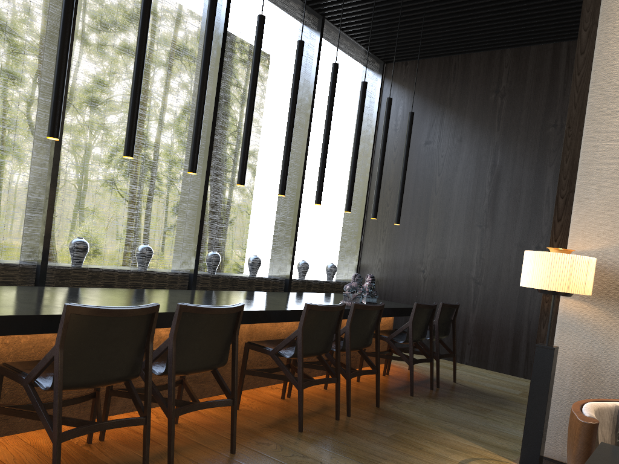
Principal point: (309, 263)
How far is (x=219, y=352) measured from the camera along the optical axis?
293 cm

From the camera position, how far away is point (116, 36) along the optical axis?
438cm

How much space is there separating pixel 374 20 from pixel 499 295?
3585mm

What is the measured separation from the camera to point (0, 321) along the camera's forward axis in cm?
238

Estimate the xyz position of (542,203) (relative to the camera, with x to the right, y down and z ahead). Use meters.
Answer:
(2.71, -0.70, 6.23)

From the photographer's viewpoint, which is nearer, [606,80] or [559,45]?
[606,80]

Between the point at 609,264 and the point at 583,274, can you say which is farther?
the point at 609,264

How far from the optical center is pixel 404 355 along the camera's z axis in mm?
4782

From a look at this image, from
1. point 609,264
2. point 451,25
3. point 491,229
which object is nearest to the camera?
point 609,264

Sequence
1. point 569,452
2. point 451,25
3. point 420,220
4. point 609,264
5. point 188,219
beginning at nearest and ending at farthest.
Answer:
1. point 569,452
2. point 609,264
3. point 188,219
4. point 451,25
5. point 420,220

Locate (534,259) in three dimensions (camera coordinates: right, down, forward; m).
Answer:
(1.25, -0.02, 2.98)

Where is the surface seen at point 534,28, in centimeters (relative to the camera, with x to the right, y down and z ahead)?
(252, -264, 599)

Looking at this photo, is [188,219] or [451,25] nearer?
[188,219]

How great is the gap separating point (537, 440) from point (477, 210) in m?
4.10

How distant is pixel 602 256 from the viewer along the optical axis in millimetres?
3154

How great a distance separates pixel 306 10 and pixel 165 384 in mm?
4867

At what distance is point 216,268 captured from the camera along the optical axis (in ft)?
18.5

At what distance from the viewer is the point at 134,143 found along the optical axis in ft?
10.5

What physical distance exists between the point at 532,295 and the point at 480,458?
3353 mm

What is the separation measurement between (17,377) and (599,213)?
3211mm

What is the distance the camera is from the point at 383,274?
24.3 feet

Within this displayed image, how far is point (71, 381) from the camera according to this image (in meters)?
2.26

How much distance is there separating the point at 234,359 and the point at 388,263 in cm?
469
